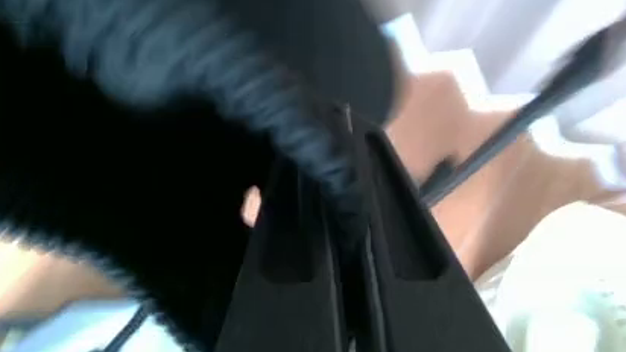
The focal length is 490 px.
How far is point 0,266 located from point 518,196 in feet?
4.02

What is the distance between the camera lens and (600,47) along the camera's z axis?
1.201 feet

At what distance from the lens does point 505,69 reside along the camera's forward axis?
3.512ft

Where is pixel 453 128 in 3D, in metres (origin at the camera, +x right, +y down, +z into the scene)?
(0.351, -0.121, 1.248)

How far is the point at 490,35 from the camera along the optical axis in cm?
106.7

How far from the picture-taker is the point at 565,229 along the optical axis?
2.950ft

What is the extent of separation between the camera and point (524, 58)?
1.02 m

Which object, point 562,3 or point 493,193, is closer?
point 562,3

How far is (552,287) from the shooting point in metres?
1.11

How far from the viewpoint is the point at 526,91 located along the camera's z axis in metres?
1.17

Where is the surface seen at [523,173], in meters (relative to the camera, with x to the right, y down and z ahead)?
(0.511, -0.007, 1.221)

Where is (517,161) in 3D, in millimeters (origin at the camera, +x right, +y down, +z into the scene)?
(500, -37, 1229)

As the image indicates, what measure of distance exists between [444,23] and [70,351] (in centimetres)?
98.3

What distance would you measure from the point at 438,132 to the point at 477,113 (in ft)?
0.39

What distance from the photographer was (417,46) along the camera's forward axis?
119.5cm

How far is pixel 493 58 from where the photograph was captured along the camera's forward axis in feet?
3.60

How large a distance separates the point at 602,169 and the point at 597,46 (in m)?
0.99

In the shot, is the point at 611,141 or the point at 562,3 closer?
the point at 562,3

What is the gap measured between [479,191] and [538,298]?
266 millimetres

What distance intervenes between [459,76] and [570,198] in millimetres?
397
